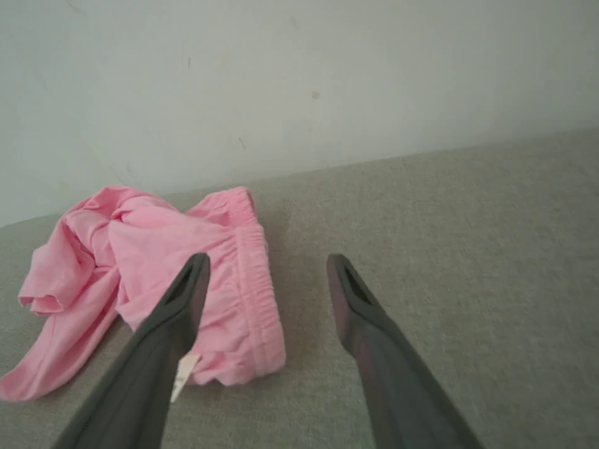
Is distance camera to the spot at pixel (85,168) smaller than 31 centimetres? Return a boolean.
False

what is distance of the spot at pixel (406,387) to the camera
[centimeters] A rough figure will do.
7

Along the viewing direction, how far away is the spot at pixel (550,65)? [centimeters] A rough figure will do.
35

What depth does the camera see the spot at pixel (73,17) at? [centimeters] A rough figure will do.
35

